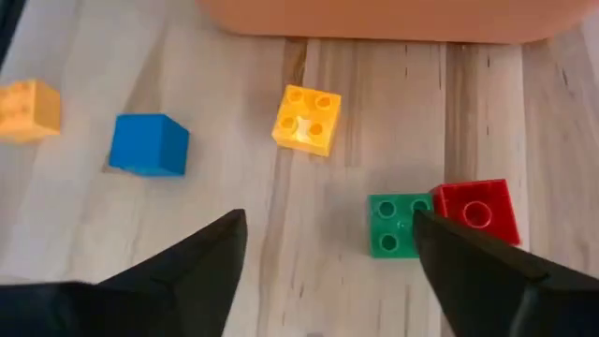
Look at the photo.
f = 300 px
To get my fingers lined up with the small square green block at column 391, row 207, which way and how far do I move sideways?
Measured left/right from the fingertips, the small square green block at column 391, row 207 sits 0.033 meters to the right.
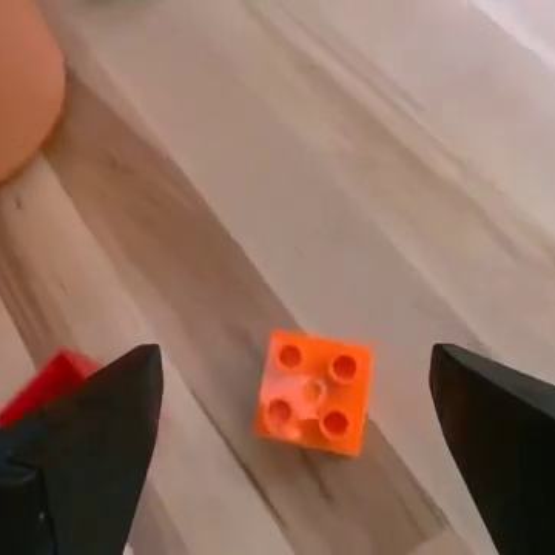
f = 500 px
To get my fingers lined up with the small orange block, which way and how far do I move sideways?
Measured left/right from the fingertips, the small orange block sits 0.006 meters to the right.
